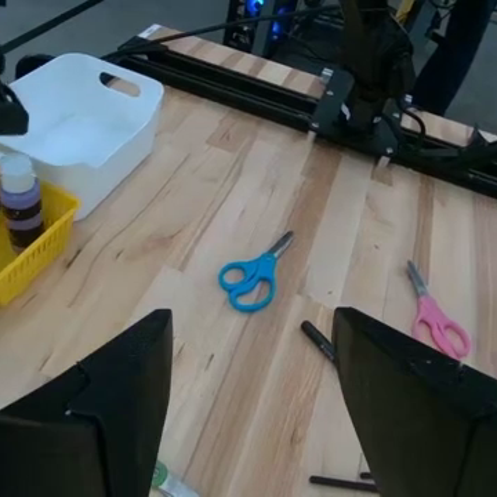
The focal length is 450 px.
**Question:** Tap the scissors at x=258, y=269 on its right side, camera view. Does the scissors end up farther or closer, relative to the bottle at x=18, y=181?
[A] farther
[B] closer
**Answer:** [B] closer

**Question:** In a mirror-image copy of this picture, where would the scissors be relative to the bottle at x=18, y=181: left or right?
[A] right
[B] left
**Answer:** [B] left

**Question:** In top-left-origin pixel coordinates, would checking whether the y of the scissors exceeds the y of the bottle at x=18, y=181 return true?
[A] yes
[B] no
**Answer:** [A] yes

